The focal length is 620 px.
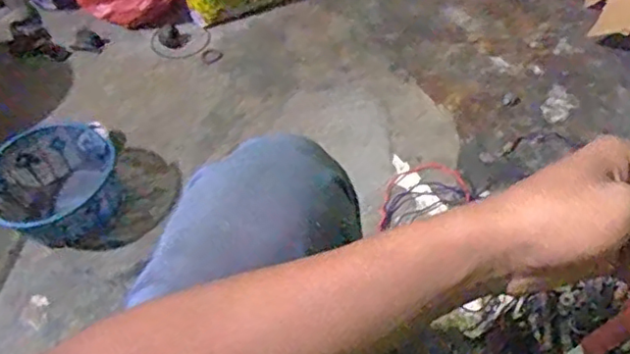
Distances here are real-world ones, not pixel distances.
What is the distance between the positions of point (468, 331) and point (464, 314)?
0.025m

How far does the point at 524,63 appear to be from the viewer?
3.785ft

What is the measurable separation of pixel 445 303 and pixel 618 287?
1.770ft

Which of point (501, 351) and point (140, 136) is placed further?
point (140, 136)

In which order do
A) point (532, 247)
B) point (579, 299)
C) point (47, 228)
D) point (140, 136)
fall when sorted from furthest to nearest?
point (140, 136), point (47, 228), point (579, 299), point (532, 247)

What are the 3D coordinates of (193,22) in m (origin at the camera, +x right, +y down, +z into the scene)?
(-0.237, -0.312, 1.254)

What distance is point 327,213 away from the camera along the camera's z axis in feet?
1.311

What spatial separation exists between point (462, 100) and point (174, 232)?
0.809 metres

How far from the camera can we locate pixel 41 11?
1296mm

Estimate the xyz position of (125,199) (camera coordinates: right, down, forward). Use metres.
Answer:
(-0.288, 0.031, 1.017)

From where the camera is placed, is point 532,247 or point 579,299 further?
point 579,299

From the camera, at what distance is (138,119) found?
1132mm

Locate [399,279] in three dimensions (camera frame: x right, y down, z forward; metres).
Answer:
(0.045, 0.053, 0.327)

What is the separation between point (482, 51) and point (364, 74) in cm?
24.0

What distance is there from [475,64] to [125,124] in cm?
64.5

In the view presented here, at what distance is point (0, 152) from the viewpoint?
3.222ft

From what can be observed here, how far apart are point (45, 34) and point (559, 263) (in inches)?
46.37

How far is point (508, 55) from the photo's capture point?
116.4 cm

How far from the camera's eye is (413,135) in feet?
3.585

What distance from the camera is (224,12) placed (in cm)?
125.0

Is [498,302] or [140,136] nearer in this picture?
[498,302]

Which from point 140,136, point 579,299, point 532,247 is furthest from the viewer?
point 140,136

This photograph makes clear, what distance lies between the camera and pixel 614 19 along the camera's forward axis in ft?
3.588
